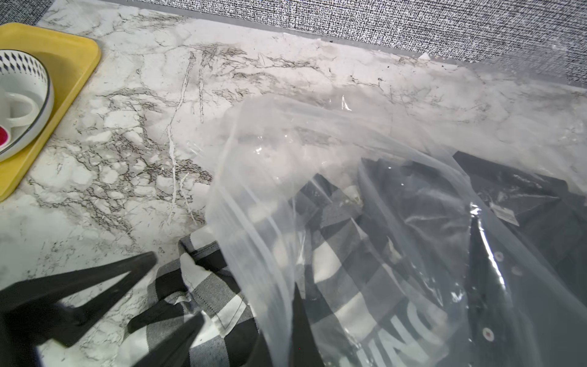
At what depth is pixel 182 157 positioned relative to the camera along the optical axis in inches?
13.10

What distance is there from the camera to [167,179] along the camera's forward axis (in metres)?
0.321

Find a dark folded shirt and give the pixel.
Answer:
[540, 206]

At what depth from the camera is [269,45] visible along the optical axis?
419 mm

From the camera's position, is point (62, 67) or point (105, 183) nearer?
point (105, 183)

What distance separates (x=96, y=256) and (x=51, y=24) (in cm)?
48.2

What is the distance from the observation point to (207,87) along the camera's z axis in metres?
0.379

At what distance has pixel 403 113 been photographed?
37.1 cm

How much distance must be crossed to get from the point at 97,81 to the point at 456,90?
26.68 inches

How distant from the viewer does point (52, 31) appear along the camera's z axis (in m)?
0.399

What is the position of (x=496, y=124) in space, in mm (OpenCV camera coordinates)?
(379, -90, 368)

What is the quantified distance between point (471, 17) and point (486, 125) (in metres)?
0.181

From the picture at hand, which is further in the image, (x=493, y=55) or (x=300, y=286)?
(x=493, y=55)

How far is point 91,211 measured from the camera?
30.3 cm

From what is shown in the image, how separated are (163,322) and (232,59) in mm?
403

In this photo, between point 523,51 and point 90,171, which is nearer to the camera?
point 90,171

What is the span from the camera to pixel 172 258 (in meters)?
0.285

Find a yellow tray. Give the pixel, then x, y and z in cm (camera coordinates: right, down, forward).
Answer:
[79,63], at (-38.6, -20.1, 38.3)

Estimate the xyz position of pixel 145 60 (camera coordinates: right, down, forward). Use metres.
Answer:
(-0.274, -0.214, 0.399)
